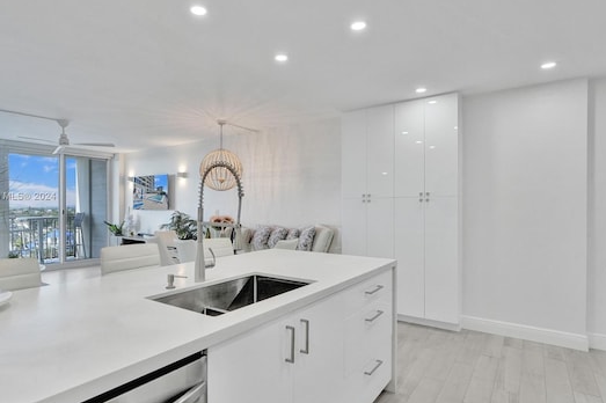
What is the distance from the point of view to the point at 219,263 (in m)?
2.22

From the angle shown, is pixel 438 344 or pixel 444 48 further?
pixel 438 344

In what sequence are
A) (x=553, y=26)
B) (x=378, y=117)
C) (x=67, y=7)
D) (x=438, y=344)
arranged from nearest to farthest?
1. (x=67, y=7)
2. (x=553, y=26)
3. (x=438, y=344)
4. (x=378, y=117)

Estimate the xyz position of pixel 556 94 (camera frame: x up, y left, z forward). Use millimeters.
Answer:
(1014, -2378, 3454)

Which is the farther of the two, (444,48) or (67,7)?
(444,48)

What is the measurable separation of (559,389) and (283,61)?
124 inches

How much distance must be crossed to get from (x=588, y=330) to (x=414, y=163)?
7.11ft

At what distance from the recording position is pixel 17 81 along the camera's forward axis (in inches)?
123

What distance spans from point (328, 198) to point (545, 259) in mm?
2535

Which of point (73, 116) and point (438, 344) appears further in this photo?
point (73, 116)

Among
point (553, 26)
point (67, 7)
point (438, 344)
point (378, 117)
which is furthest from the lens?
point (378, 117)

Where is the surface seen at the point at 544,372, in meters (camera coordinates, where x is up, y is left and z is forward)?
(-1.32, -1.85, 2.85)

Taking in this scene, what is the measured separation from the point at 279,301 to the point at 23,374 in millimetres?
818

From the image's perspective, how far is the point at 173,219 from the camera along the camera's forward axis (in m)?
6.62

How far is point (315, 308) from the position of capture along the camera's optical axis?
1530 mm

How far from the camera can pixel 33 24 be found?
2125 mm

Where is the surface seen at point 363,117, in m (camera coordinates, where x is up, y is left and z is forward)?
(1.01, -0.71, 4.23)

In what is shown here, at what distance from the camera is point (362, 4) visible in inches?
80.1

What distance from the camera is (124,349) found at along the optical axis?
34.2 inches

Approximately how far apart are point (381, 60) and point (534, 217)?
86.1 inches

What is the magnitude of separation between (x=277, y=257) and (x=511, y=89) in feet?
9.79

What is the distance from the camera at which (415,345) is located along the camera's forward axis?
3293mm

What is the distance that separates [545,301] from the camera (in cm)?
351
